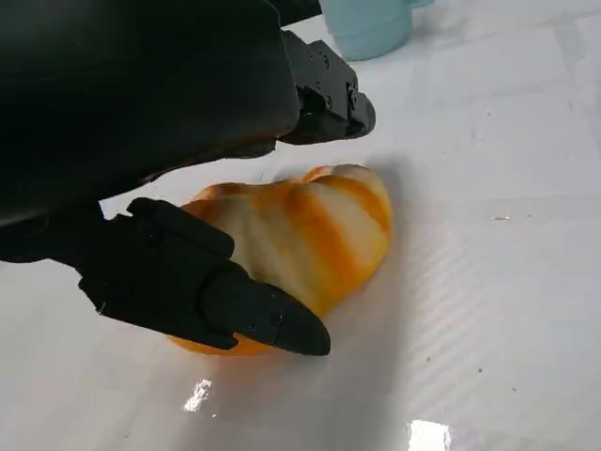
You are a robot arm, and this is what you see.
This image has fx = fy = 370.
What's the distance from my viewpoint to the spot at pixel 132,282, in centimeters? approx. 8.4 cm
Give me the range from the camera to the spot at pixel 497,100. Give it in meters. approx. 0.207 m
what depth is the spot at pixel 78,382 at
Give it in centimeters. approx. 17.1 cm
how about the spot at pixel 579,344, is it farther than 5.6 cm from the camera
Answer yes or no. yes
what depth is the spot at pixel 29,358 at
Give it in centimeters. approx. 19.8 cm
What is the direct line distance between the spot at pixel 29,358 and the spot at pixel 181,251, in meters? approx. 0.172 m
